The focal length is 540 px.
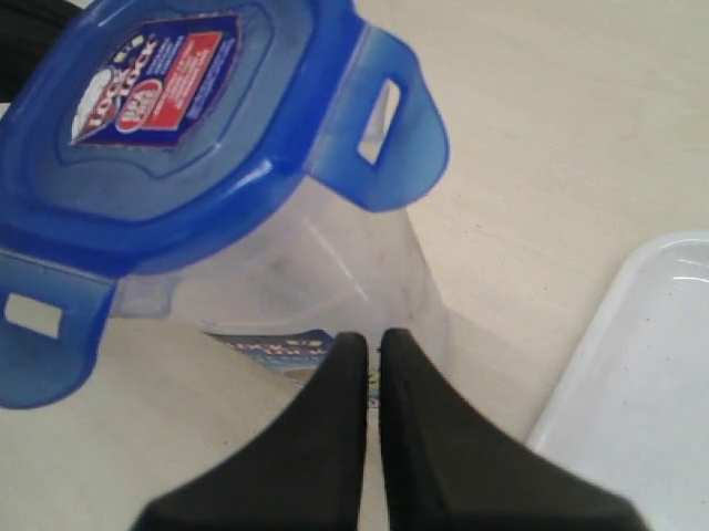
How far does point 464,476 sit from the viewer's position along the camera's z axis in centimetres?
6.2

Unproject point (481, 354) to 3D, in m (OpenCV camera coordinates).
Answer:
(0.058, 0.051, 0.249)

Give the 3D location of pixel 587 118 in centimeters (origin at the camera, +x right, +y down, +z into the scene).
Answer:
(12.6, -6.7, 29.7)

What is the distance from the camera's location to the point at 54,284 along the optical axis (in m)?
0.101

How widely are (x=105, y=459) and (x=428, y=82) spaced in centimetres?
28.3

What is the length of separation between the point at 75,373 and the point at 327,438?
58 millimetres

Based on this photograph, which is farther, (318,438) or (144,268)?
(144,268)

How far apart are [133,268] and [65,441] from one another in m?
0.251

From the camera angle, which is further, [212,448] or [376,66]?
[212,448]

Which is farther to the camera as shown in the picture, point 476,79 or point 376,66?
point 476,79

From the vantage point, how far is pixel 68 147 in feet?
0.367

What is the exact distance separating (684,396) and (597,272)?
0.062 metres

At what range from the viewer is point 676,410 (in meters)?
0.214

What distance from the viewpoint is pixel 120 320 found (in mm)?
327

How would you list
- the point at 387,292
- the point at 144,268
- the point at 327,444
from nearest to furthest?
the point at 327,444, the point at 144,268, the point at 387,292

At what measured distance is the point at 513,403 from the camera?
0.769 feet

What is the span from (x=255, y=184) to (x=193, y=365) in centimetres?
22.8

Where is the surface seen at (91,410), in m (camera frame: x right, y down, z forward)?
(-0.142, 0.091, 0.300)

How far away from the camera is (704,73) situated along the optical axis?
289 millimetres

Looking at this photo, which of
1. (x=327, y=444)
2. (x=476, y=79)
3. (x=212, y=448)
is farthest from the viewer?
(x=476, y=79)

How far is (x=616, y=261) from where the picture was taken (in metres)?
0.252

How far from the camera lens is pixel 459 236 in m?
0.284
